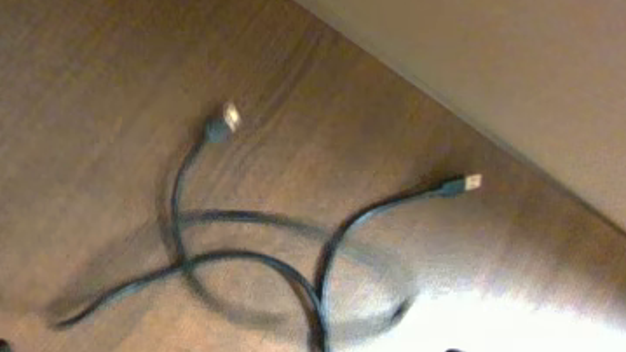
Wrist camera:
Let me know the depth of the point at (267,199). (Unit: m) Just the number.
0.414

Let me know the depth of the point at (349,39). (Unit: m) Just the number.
0.455

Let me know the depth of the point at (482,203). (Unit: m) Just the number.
0.459

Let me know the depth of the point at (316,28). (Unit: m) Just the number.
0.451

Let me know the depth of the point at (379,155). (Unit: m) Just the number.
0.443

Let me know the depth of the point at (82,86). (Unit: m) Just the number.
0.393

